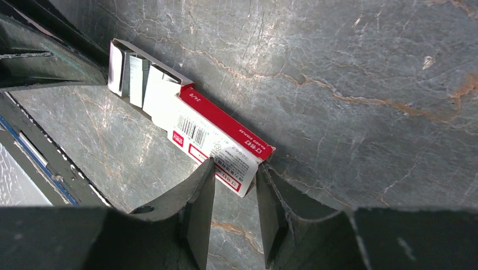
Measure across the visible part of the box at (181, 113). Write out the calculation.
Physical span ~ 3.3 cm
Edges: (167, 131), (198, 93)
Apparent span = sqrt((198 - 167)**2 + (131 - 93)**2) = 49 px
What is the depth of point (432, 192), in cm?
11.1
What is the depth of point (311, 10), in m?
0.114
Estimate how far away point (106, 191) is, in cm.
26.8
